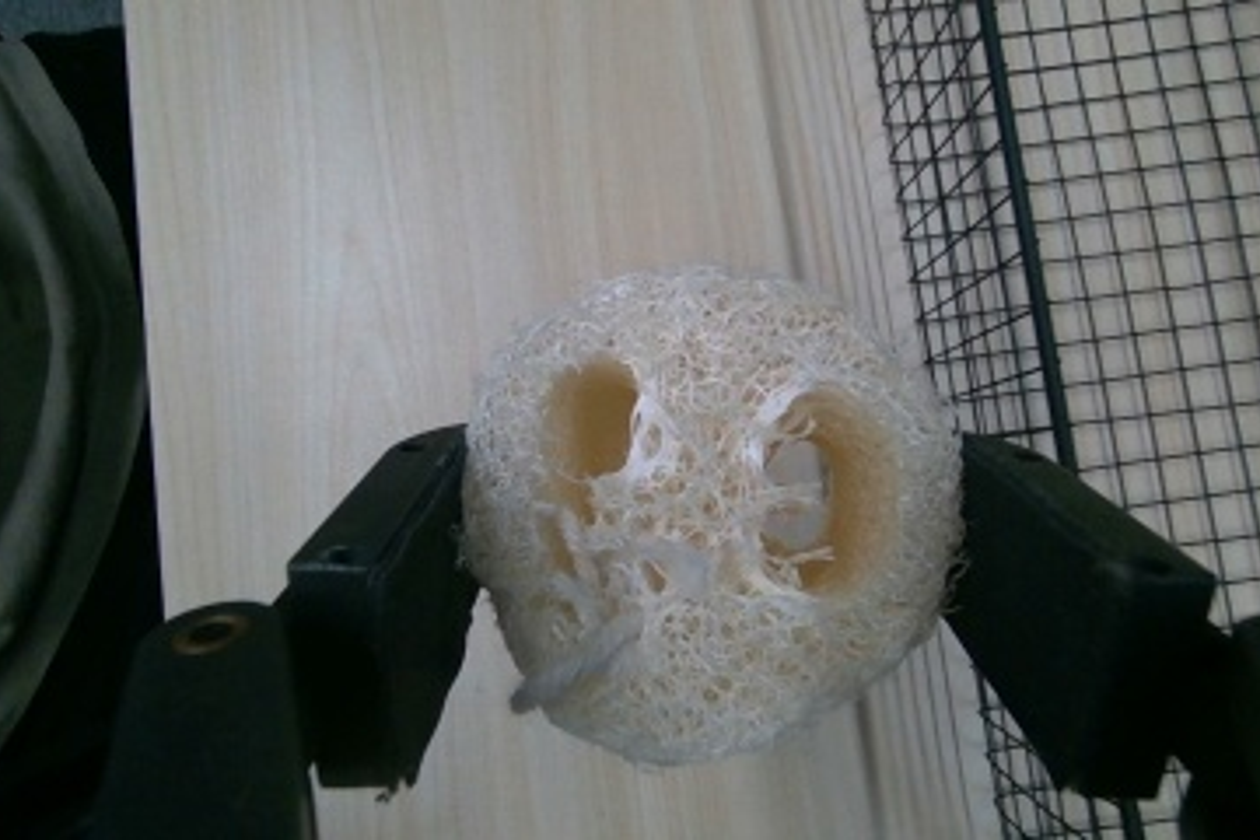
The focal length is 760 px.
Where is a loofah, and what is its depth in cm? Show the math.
Pixel: (712, 526)
Edges: (467, 516), (957, 516)
Apparent size = 957 − 467 = 490 px
Real size ≈ 5.6 cm
Depth = focal length × real size / apparent size = 760 × 5.6 / 490 = 8.7 cm
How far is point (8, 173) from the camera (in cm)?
31.5
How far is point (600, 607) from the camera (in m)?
0.08
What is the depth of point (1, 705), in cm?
29.7
